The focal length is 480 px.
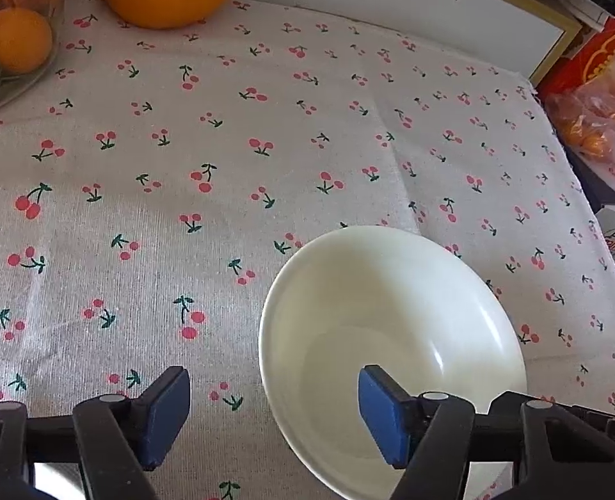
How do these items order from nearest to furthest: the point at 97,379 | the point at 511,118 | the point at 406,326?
the point at 97,379
the point at 406,326
the point at 511,118

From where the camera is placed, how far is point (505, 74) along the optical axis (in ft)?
1.40

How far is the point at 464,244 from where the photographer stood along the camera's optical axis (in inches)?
10.97

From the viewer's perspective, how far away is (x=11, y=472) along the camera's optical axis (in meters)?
0.06

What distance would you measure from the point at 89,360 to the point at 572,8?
575 millimetres

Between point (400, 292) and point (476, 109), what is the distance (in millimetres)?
239

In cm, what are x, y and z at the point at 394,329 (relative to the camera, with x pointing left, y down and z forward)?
(-4.1, 3.7, 22.0)

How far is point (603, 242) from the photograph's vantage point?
1.104ft

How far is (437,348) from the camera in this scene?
216 mm

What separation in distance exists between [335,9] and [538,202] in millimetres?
241

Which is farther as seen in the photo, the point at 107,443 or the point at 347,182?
the point at 347,182

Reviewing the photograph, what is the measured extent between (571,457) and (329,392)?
129mm

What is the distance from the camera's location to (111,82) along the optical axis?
0.25 m

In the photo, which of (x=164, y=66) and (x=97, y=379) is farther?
(x=164, y=66)

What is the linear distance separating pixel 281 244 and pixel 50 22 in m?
0.18

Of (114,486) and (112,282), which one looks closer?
(114,486)

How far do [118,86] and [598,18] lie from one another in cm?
50.4

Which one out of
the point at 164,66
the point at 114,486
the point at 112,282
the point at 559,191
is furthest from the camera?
the point at 559,191

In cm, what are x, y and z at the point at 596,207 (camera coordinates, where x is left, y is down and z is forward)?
(-38.2, -5.8, 54.3)

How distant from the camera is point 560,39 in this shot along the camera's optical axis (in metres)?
0.45

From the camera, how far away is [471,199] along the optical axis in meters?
0.30

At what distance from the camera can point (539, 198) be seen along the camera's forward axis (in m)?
0.34

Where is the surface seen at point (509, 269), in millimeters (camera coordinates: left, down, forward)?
(-128, 11, 282)
